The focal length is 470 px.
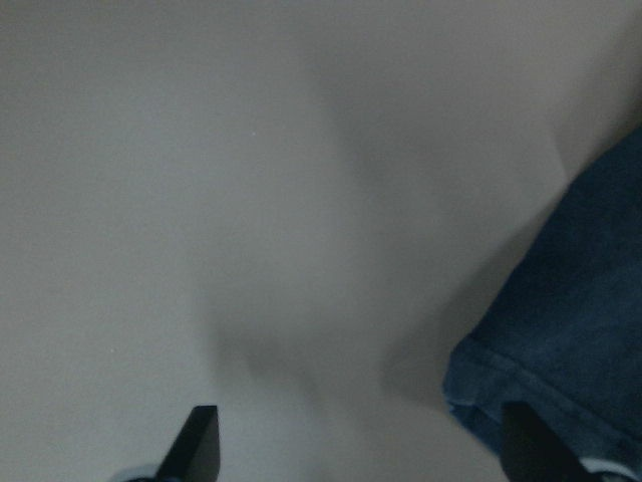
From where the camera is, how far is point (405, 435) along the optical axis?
0.701 feet

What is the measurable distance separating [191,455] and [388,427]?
12.5 centimetres

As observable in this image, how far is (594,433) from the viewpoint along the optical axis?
205 mm

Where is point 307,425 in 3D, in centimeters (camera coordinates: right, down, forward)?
(-0.7, 8.6, 22.2)

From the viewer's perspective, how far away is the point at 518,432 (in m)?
0.122

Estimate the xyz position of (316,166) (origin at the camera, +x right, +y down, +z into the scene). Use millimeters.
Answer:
(-3, -43, 257)

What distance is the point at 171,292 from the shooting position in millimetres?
241

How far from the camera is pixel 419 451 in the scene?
0.692ft

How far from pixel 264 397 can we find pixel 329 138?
0.142 meters

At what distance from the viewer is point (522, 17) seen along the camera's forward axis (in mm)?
276

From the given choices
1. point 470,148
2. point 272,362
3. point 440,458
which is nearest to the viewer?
point 440,458

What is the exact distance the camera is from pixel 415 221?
245mm

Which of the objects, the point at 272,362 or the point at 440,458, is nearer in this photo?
the point at 440,458

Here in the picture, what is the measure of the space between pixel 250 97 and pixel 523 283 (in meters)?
0.181

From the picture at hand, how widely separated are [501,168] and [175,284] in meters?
0.184

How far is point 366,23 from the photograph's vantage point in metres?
0.283

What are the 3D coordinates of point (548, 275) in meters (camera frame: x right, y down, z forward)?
(0.113, 0.016, 0.233)

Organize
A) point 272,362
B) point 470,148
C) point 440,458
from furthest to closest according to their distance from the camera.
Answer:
point 470,148
point 272,362
point 440,458

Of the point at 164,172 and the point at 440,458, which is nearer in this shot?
the point at 440,458

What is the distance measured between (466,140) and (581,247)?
0.265 ft

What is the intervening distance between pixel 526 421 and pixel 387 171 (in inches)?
6.19

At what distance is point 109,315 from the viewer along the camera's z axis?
23.5 centimetres

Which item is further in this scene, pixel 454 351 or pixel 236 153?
pixel 236 153
